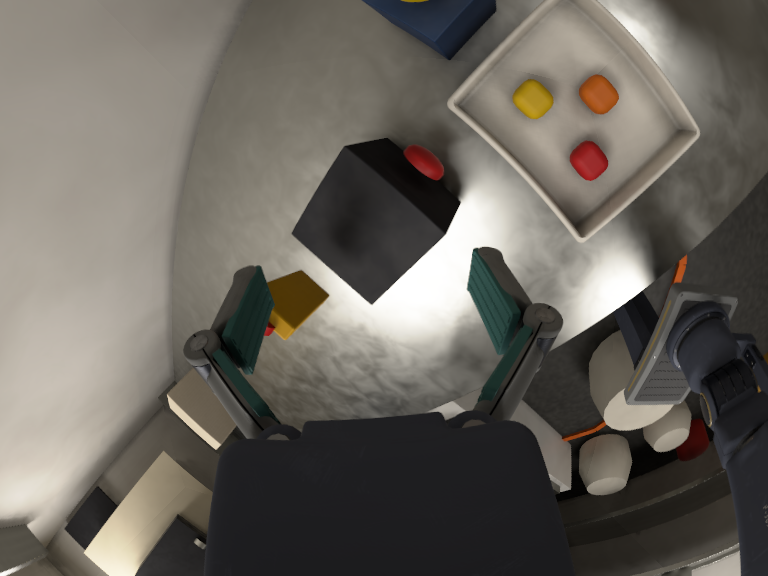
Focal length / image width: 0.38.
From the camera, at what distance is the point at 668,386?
1.139 ft

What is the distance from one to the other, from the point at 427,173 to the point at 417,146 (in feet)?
0.120

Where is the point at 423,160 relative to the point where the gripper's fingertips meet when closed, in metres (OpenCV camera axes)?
(0.049, -0.130, 0.157)

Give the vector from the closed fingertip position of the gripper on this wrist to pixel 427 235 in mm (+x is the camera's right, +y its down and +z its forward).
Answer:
(52, -48, 162)

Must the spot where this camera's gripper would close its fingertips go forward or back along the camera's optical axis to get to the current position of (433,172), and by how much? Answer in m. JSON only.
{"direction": "forward", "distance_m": 0.163}

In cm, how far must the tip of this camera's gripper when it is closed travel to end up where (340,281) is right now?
41.7

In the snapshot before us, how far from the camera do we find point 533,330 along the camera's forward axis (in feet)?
0.295

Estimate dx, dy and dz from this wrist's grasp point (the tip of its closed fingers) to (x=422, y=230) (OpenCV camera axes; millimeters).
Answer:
(47, -53, 161)

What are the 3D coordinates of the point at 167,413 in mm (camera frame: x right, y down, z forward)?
(-1657, 960, 1687)

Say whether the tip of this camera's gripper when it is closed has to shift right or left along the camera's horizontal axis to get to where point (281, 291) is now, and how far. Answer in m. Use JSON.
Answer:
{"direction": "left", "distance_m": 0.078}

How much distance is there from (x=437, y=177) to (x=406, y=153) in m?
0.044

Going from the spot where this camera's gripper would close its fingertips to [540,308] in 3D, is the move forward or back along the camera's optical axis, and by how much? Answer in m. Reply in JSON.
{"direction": "back", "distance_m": 0.042}

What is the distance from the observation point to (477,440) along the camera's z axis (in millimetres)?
51

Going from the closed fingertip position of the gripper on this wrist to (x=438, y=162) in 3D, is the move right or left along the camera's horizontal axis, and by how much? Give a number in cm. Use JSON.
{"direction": "right", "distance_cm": 6.8}

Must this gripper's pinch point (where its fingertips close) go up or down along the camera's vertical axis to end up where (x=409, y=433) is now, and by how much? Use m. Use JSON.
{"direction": "down", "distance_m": 0.036}

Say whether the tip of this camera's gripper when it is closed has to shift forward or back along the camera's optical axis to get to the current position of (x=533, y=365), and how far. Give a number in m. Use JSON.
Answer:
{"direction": "back", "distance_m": 0.049}

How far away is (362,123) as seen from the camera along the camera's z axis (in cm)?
37.9

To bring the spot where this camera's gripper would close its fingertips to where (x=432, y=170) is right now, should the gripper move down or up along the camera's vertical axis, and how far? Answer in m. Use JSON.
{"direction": "up", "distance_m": 0.121}

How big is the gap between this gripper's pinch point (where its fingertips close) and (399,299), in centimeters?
38.5

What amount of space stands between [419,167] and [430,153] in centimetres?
2.8
